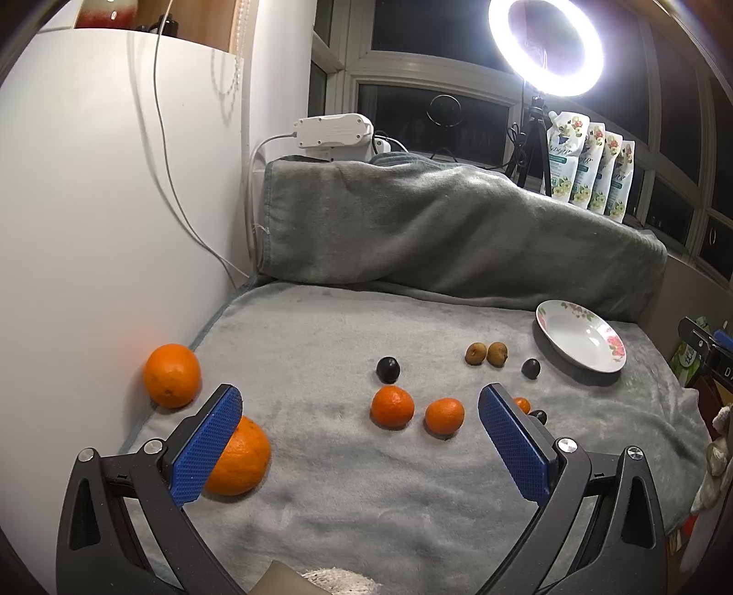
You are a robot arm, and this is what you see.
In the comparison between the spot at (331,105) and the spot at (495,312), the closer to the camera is the spot at (495,312).
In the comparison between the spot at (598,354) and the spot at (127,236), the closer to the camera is the spot at (127,236).
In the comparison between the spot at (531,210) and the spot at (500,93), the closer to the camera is the spot at (531,210).
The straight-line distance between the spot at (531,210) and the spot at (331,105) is 89.6 centimeters.
